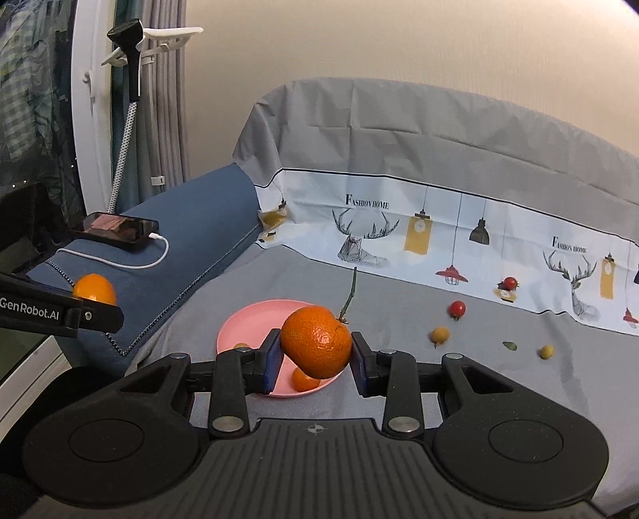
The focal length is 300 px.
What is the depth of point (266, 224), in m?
0.793
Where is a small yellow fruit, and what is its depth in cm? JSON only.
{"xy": [546, 352], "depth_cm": 41.7}
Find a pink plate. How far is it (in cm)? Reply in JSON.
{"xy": [251, 323], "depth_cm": 47.9}
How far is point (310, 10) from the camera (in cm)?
69.4
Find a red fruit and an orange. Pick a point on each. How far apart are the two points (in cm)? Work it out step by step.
Red fruit: at (458, 309), depth ≈ 52.4 cm
Orange: at (314, 339), depth ≈ 12.3 cm
Difference across the image ≈ 27.6 cm
Depth difference = 52.4 - 12.3 = 40.1 cm
Straight-line distance = sqrt(difference across the image^2 + depth difference^2) = sqrt(27.6^2 + 40.1^2) = 48.7 cm
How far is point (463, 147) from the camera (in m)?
0.659
